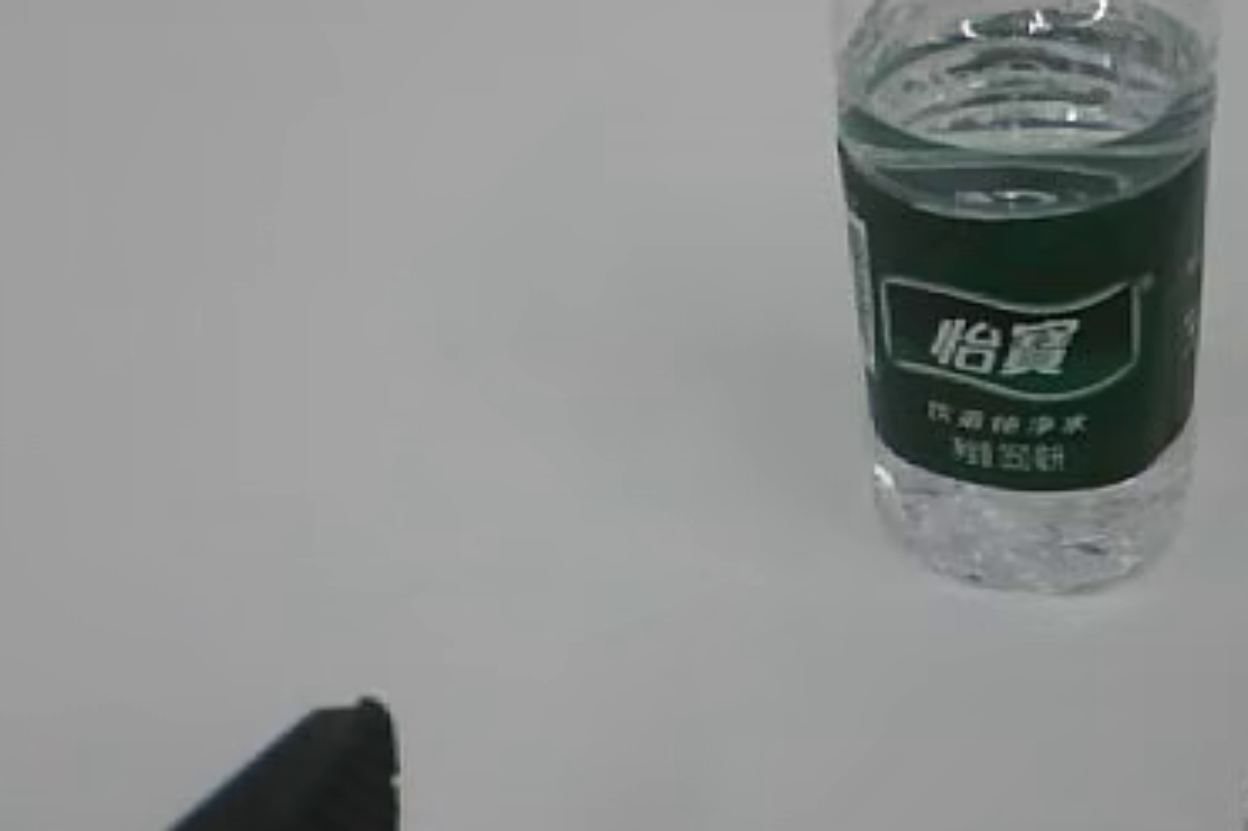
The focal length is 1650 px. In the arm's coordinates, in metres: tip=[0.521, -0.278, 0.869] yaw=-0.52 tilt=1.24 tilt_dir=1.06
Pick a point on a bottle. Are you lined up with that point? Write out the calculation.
Bottle: pixel (1024, 169)
Where the gripper would land, going straight down: below the picture
Error right in the picture ≈ 0.033 m
Error up in the picture ≈ 0.130 m
Picture right, in the arm's axes = (cos(yaw), sin(yaw)) = (cos(-0.52), sin(-0.52)) = (0.868, -0.497)
Picture up, in the arm's axes = (-sin(yaw), cos(yaw)) = (0.497, 0.868)
Move = error right · picture right + error up · picture up = 0.033 · (0.868, -0.497) + 0.130 · (0.497, 0.868) = (0.093, 0.096) m
Target = tip + move = (0.521, -0.278) + (0.093, 0.096) = (0.614, -0.182) m
Distance to move = √(0.093² + 0.096²) = 0.134 m
Lined up (within 0.02 m)? 0.134 ≥ 0.02, so no
